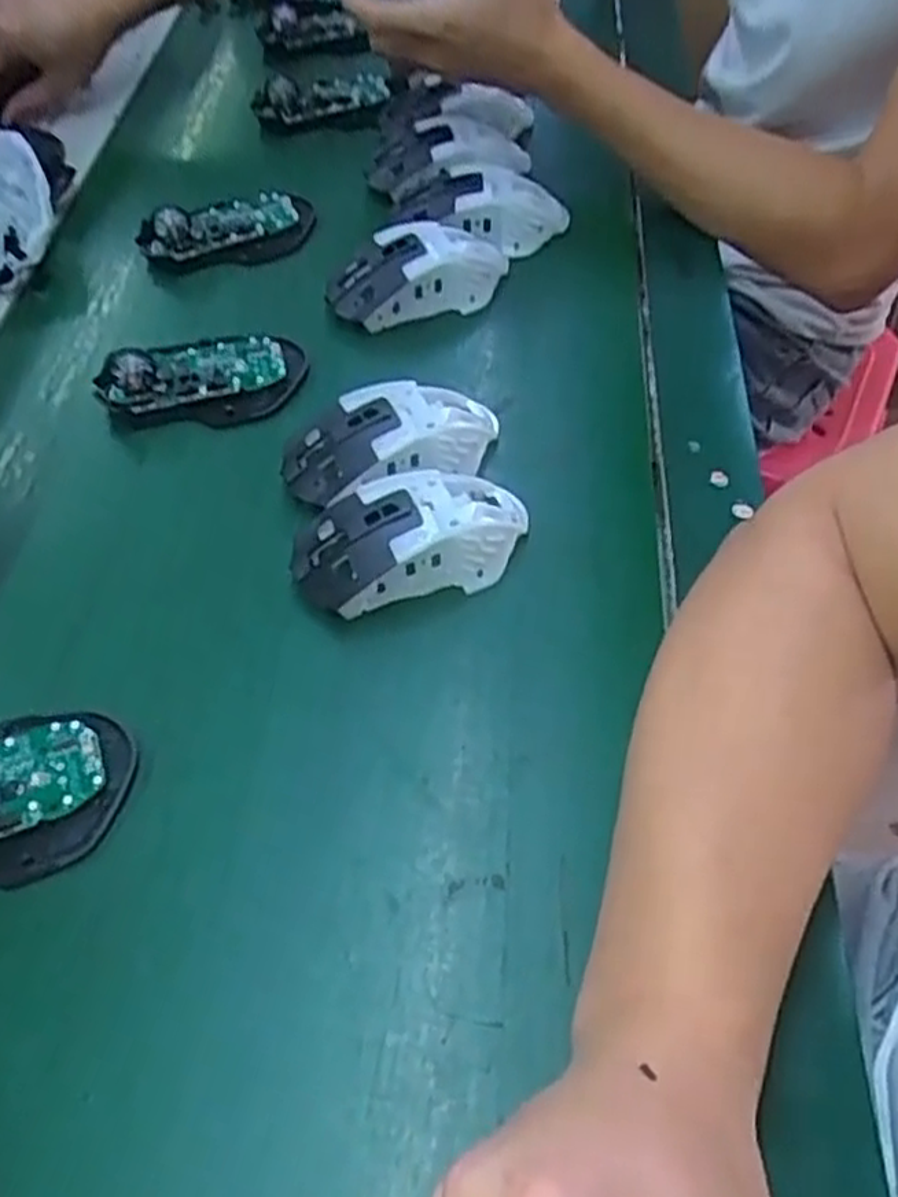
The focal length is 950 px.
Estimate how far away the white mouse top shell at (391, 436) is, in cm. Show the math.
Edge pixels: (282, 466), (497, 418)
Real size ≈ 11.8 cm
Size in the image = sqrt((497 - 282)^2 + (466 - 418)^2) = 220 px
Depth = focal length * real size / size in the image = 950 * 11.8 / 220 = 51.0 cm
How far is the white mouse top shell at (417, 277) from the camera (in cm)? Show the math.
Edge pixels: (325, 295), (508, 259)
Real size ≈ 11.9 cm
Size in the image = sqrt((508 - 325)^2 + (295 - 259)^2) = 187 px
Depth = focal length * real size / size in the image = 950 * 11.9 / 187 = 60.5 cm
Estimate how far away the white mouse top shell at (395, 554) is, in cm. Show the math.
Edge pixels: (291, 565), (528, 513)
Real size ≈ 12.0 cm
Size in the image = sqrt((528 - 291)^2 + (565 - 513)^2) = 243 px
Depth = focal length * real size / size in the image = 950 * 12.0 / 243 = 46.9 cm
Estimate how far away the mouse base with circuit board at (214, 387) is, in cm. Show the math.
Edge pixels: (94, 394), (308, 371)
Real size ≈ 12.6 cm
Size in the image = sqrt((308 - 94)^2 + (394 - 371)^2) = 215 px
Depth = focal length * real size / size in the image = 950 * 12.6 / 215 = 55.7 cm
